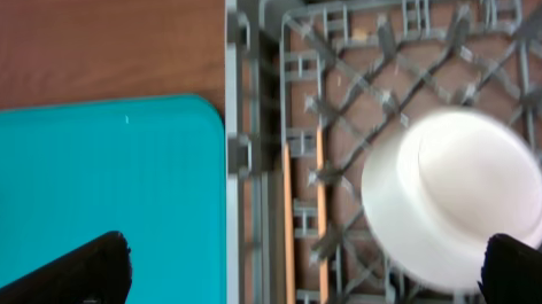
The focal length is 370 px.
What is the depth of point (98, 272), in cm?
8.1
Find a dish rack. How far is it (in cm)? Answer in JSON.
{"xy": [494, 13], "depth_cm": 30.4}
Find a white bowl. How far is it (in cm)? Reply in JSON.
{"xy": [455, 186], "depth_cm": 21.3}
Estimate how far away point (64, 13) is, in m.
0.466
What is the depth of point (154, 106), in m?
0.399
